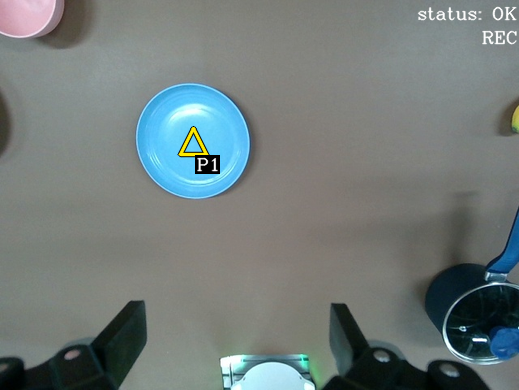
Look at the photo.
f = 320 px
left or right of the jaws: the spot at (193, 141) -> Left
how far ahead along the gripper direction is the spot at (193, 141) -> 0.417 meters
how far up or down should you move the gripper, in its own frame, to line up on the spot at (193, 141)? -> 0.112 meters up
